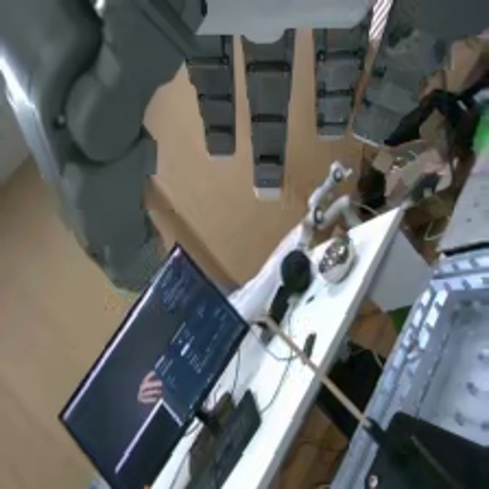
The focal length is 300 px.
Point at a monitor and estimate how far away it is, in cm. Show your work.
Pixel: (182, 330)
Edge pixels: (110, 343), (203, 404)
Size in the image = sqrt((203 - 110)^2 + (404 - 343)^2) = 111 px
Real size: about 33.4 cm
Distance = focal length * real size / size in the image = 300 * 33.4 / 111 = 90.3 cm
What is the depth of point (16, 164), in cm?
247.3
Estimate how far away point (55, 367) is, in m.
2.390
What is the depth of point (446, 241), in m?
0.431
